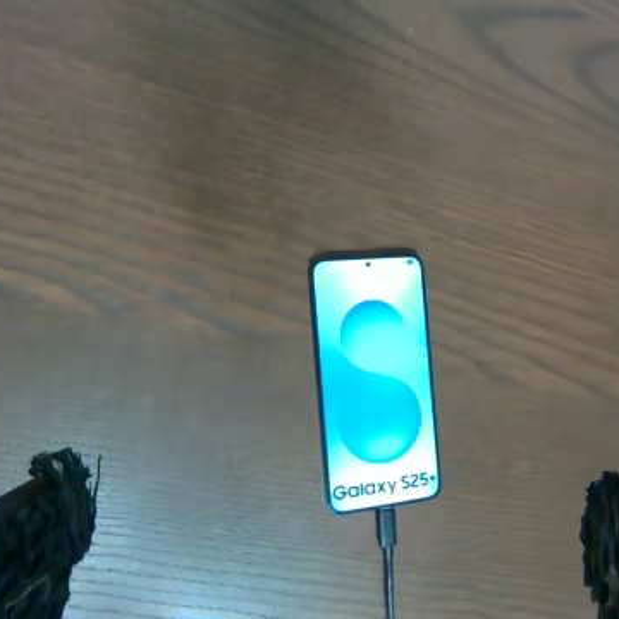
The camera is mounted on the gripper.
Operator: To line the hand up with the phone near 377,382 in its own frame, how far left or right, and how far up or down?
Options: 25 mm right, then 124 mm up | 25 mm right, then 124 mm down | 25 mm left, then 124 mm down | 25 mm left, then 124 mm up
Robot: 25 mm right, then 124 mm down
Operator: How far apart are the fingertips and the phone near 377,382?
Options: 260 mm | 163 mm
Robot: 260 mm
